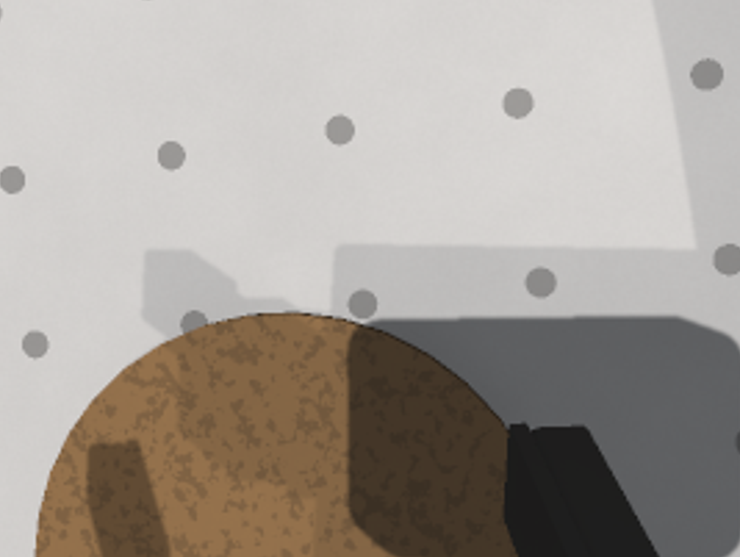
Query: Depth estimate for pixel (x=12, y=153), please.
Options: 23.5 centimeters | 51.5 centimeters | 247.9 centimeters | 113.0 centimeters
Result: 23.5 centimeters
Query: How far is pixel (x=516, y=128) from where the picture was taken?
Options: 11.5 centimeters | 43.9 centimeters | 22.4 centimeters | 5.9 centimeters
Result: 22.4 centimeters
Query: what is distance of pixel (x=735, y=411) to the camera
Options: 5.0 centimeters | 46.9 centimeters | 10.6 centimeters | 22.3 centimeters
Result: 22.3 centimeters
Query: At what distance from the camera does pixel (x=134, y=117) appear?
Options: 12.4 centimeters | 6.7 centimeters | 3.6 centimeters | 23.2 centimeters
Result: 23.2 centimeters
